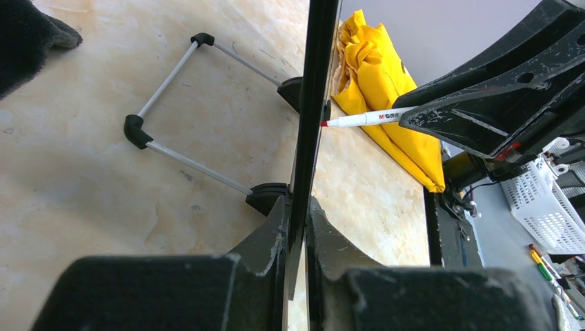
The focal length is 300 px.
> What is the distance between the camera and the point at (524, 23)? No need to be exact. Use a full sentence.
The range from the camera to the point at (524, 23) is 21 centimeters.
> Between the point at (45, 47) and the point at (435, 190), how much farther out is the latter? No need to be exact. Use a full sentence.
The distance from the camera to the point at (435, 190) exceeds that to the point at (45, 47) by 35 centimeters.
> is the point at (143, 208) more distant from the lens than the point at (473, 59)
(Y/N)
N
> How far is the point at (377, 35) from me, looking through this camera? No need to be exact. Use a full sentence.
The point at (377, 35) has a depth from the camera of 54 centimeters.
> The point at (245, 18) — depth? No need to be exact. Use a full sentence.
In camera coordinates, the point at (245, 18) has a depth of 39 centimeters.
